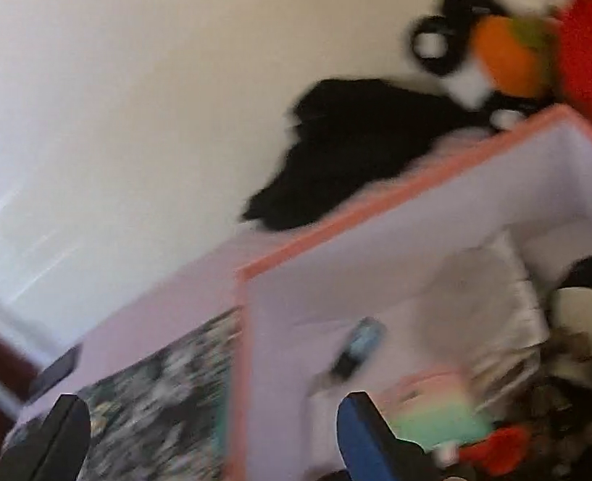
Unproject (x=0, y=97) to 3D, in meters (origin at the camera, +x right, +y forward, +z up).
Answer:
(-0.513, 0.645, 0.277)

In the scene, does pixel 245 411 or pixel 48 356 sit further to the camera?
pixel 48 356

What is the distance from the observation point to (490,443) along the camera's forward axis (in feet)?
0.863

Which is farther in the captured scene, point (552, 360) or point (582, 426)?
point (552, 360)

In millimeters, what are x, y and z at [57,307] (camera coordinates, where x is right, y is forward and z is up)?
(-564, 945, -154)

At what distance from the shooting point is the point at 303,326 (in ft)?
1.517

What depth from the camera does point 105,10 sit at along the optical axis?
23.10 inches

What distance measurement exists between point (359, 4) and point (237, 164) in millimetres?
345

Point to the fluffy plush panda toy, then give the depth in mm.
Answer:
(506, 27), 447 mm

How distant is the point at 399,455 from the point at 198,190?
744mm

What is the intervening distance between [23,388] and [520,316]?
1.219 meters

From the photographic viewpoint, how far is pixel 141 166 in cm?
75.5

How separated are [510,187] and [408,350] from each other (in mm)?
180

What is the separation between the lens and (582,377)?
25.2 cm

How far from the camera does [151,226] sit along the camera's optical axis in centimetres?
82.8

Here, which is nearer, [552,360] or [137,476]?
[552,360]

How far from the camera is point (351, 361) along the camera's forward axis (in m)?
0.431

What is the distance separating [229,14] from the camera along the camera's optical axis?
2.014ft
